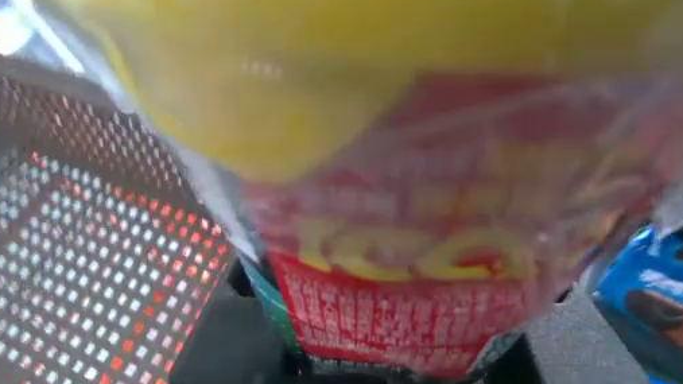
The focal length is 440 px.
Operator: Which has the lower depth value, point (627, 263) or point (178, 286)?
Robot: point (178, 286)
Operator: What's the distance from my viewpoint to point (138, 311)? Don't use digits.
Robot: twenty-seven centimetres
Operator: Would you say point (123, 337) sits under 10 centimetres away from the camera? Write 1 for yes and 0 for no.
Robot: 0
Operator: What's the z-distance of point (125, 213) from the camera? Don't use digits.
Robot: thirty-one centimetres
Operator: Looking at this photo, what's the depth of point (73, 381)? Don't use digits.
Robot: twenty-six centimetres
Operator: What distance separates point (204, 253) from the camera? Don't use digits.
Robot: twenty-nine centimetres
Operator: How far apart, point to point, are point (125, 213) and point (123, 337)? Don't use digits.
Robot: nine centimetres
